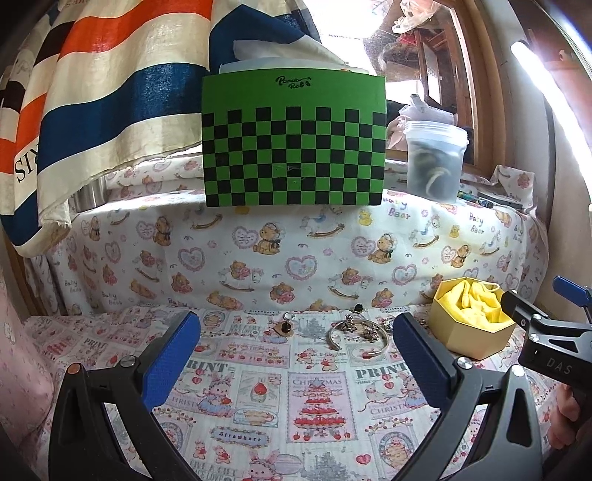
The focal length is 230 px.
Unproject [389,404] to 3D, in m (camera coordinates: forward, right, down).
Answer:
(0.147, 0.081, 0.134)

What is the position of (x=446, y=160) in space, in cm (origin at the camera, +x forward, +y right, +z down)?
(22.5, 19.1, -10.9)

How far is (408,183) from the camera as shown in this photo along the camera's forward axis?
0.282 meters

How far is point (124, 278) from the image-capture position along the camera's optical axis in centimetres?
26.0

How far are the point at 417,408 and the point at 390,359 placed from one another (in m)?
0.065

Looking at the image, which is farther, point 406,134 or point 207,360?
point 406,134

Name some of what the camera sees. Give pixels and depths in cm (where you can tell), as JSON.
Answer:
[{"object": "silver bangle", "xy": [358, 335]}, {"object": "green checkered tissue box", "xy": [294, 143], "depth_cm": 18.5}, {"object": "dark-stone earring", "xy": [285, 328], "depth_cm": 24.5}, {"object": "small dark stud", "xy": [358, 306], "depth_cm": 27.3}, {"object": "striped cloth", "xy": [93, 93]}]

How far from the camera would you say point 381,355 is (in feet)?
0.671

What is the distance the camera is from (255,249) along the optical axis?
24.9 centimetres

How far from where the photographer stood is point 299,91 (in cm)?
16.5

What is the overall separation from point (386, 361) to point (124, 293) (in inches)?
14.30

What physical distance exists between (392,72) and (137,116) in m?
1.636

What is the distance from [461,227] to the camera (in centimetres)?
23.6

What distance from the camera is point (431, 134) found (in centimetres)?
21.7

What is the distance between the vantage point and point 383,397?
0.509 ft

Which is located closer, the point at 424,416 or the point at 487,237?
the point at 424,416

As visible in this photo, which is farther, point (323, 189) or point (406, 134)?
point (406, 134)

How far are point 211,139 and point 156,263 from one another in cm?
17.4
